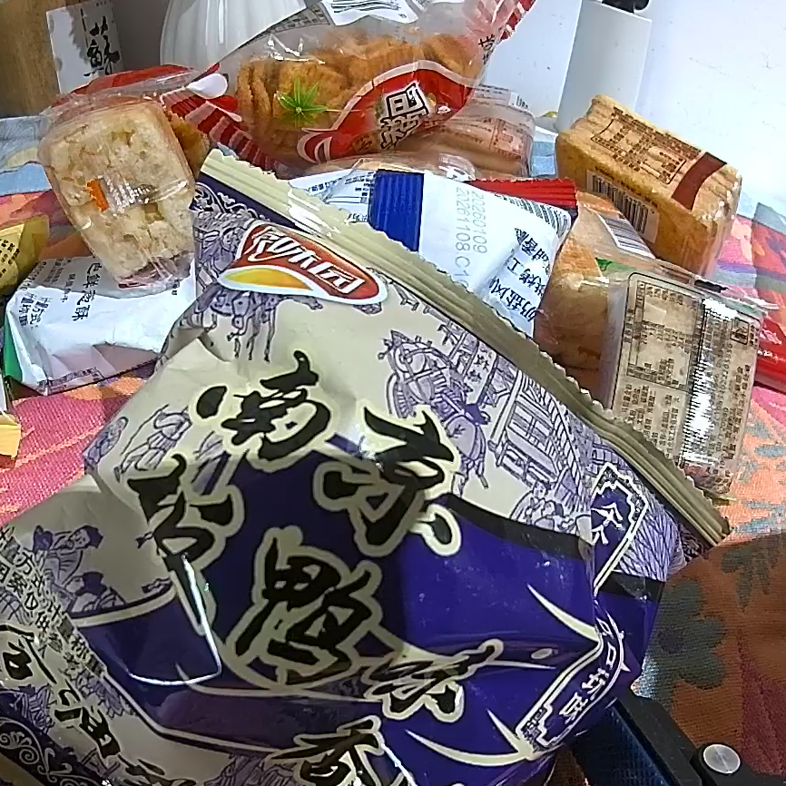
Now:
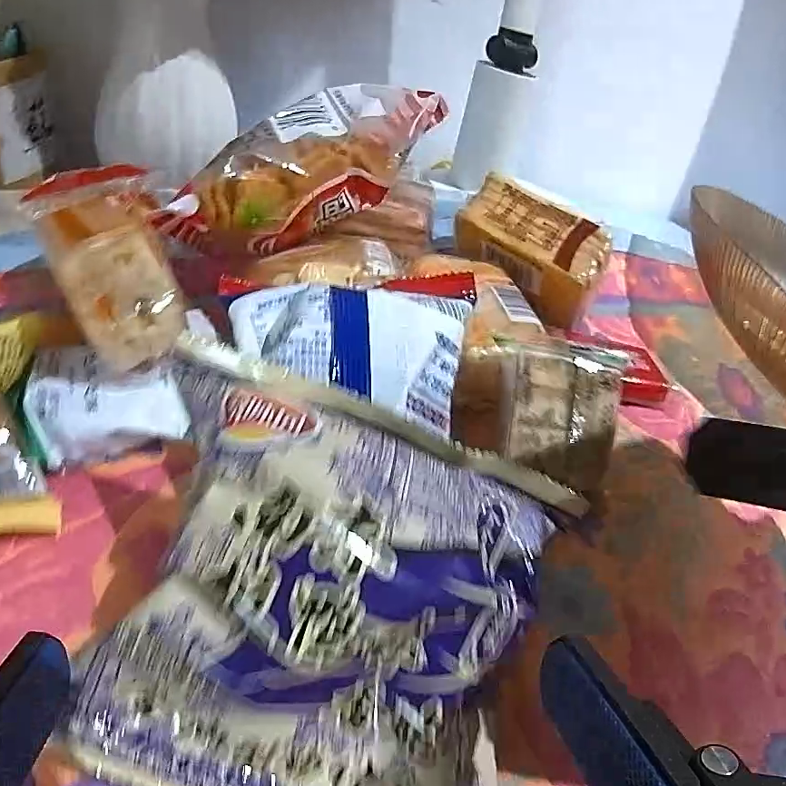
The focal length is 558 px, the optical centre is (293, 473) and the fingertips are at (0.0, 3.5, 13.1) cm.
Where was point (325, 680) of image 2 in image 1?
[289, 700]
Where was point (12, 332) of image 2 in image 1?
[12, 235]
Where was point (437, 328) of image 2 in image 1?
[517, 224]
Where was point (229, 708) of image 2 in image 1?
[124, 708]
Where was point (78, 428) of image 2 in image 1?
[60, 340]
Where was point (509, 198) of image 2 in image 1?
[619, 123]
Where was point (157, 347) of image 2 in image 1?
[165, 245]
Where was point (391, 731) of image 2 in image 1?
out of view
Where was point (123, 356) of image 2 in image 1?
[121, 253]
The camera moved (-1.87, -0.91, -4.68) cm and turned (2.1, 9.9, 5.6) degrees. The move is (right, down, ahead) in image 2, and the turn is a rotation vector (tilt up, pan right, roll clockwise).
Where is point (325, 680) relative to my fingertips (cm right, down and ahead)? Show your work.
Match in image 1: (289, 700)
Lens distortion: small
Corrected for the turn = (289, 700) rotated by (-2.1, -9.9, -5.6) degrees = (215, 731)
Shift in x = 215 - 325 = -110 px
Pixels from centre = 215 - 293 = -78 px
Depth = (focal length * move right - pixels from centre * move ahead) / shift = (558 * (-1.87) - (-78) * (-4.68)) / (-110) = (-1043.46 - 365.04) / (-110) = -1408.5 / (-110) = 12.8 cm
Right of the camera ~ 0.8 cm
Down from the camera ~ 4.9 cm
From the fingertips = (right, down, depth) - fingertips = (0.8, 4.9, 12.8) - (0.0, 3.5, 13.1) = (0.8, 1.4, -0.3) cm
Is that point where the fingertips would close? maybe
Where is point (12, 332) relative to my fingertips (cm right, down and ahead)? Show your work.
Match in image 1: (12, 235)
Lens distortion: too large to triangulate
Depth by eye ~ 18.3 cm
Right of the camera ~ -10.4 cm
Down from the camera ~ -5.2 cm
From the fingertips = (right, down, depth) - fingertips = (-10.4, -5.2, 18.3) - (0.0, 3.5, 13.1) = (-10.4, -8.7, 5.2) cm
Is that point where the fingertips would close? no
